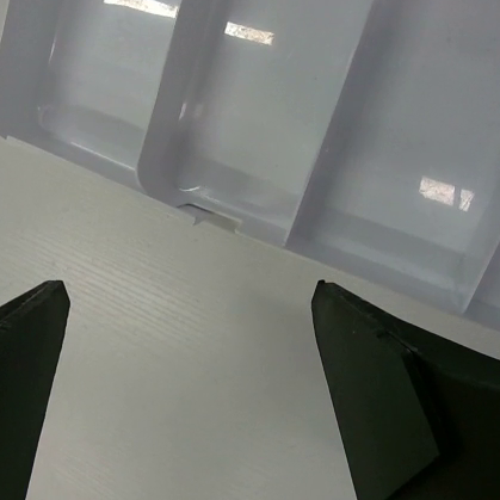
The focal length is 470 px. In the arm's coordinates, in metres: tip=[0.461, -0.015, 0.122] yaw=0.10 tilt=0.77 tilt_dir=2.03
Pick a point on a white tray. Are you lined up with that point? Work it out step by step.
White tray: at (353, 99)
Where the gripper would land if it went straight down: (258, 234)
Gap right in the picture ≈ 0.047 m
Gap up in the picture ≈ 0.069 m
Picture right, in the arm's axes = (cos(yaw), sin(yaw)) = (cos(0.10), sin(0.10)) = (0.995, 0.100)
Picture up, in the arm's axes = (-sin(yaw), cos(yaw)) = (-0.100, 0.995)
Move = gap right * picture right + gap up * picture up = 0.047 * (0.995, 0.100) + 0.069 * (-0.100, 0.995) = (0.040, 0.073) m
Goal = tip + move = (0.461, -0.015) + (0.040, 0.073) = (0.501, 0.058) m
Distance to move = sqrt(0.040^2 + 0.073^2) = 0.083 m
Lined up (within 0.02 m)? 0.083 >= 0.02, so no
